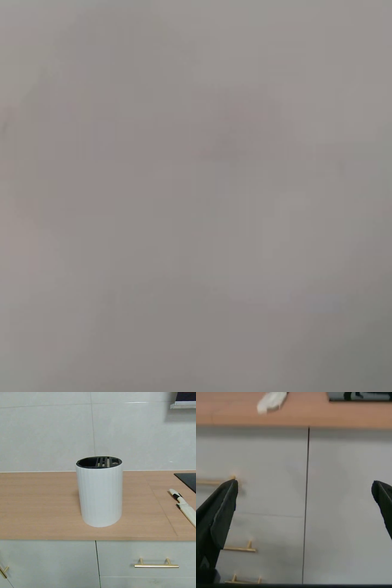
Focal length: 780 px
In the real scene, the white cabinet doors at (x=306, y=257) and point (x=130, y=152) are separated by 0.115 m, point to point.
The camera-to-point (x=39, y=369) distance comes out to 0.478 m.
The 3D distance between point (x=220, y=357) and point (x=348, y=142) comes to 0.168 m.
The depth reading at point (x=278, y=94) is 0.357 m.
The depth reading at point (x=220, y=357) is 0.473 m.
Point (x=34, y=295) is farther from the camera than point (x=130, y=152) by 0.061 m.
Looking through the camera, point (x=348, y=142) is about 0.375 m away.
